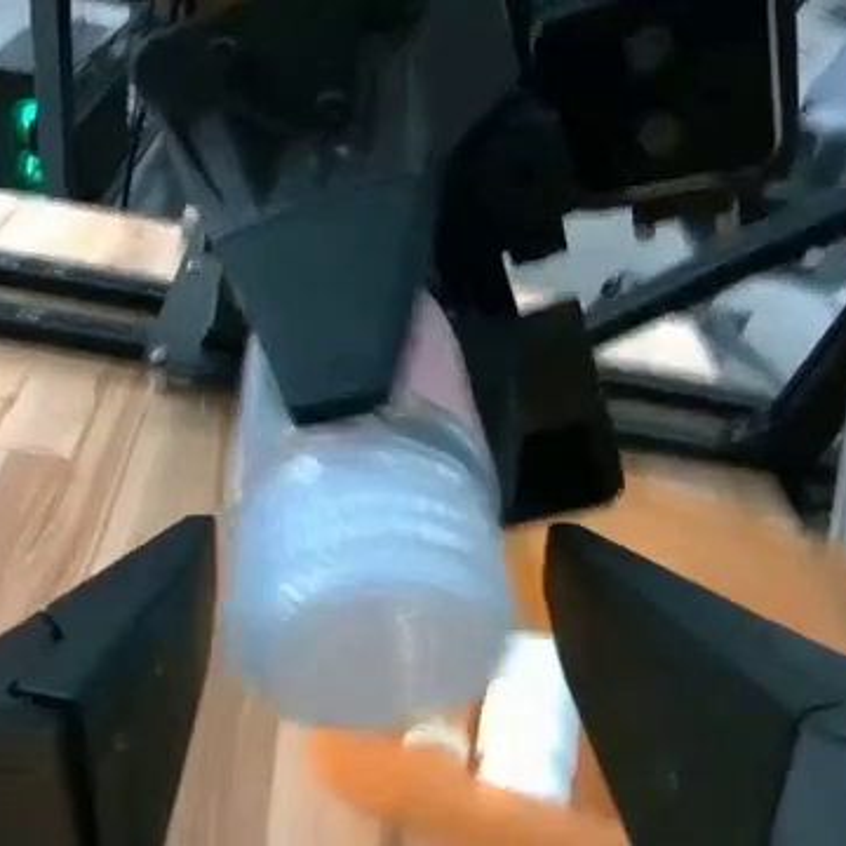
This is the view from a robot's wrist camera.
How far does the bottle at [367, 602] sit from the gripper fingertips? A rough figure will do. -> ~24mm.
